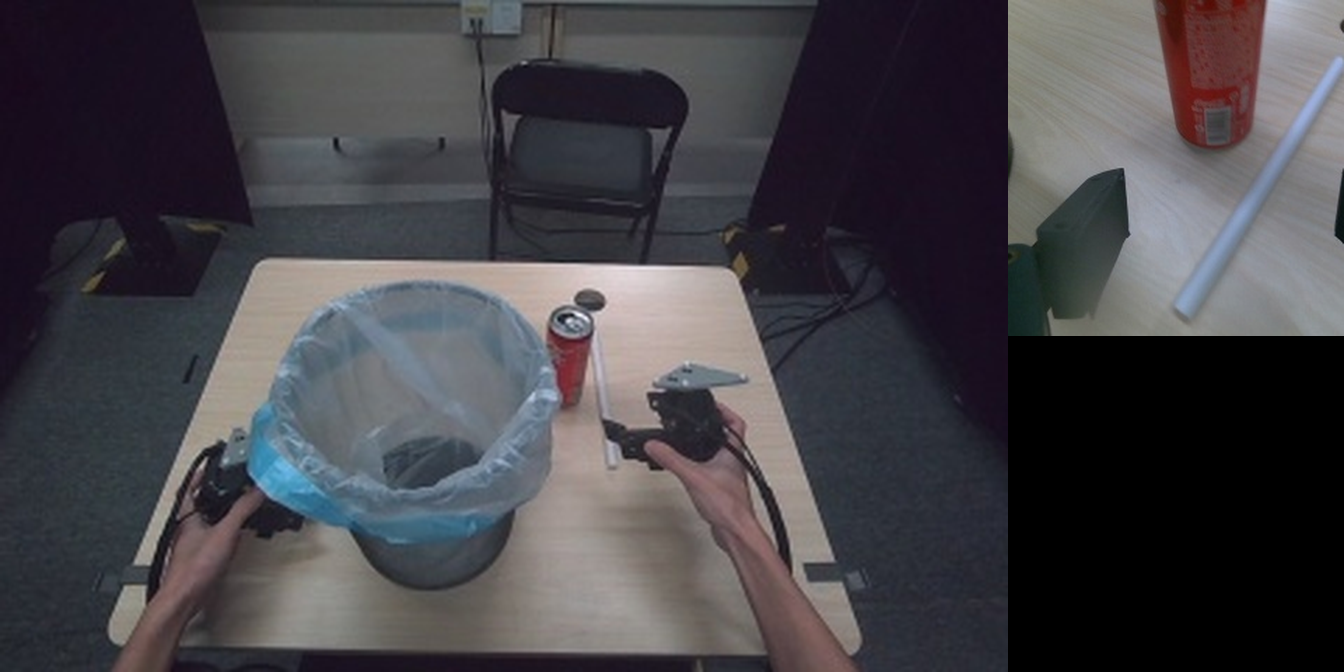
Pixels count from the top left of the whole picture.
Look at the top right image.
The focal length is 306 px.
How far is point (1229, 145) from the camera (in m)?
0.212
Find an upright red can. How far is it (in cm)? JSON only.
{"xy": [1213, 66], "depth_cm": 16.4}
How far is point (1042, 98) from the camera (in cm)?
25.6
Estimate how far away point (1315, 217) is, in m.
0.182
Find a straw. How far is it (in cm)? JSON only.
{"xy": [1262, 184], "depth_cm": 19.4}
